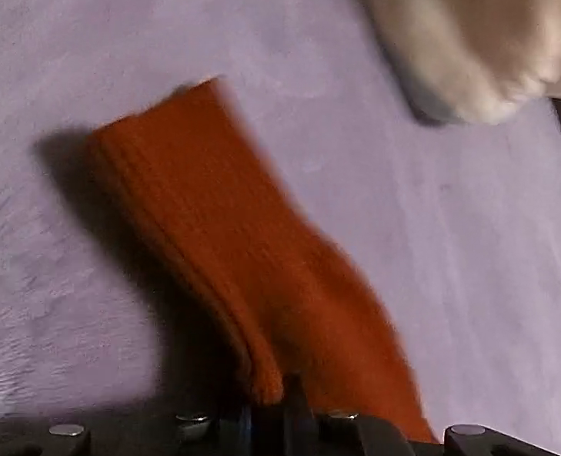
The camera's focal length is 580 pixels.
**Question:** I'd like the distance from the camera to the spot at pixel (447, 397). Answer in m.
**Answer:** 0.263 m

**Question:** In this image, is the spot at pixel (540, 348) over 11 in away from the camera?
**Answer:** yes

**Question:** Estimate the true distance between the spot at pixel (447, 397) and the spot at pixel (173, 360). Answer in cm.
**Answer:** 15.9 cm

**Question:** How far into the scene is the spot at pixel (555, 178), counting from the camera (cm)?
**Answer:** 64.1 cm

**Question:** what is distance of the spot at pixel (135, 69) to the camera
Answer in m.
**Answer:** 0.186 m

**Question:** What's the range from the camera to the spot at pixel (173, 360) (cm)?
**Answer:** 15.8 cm

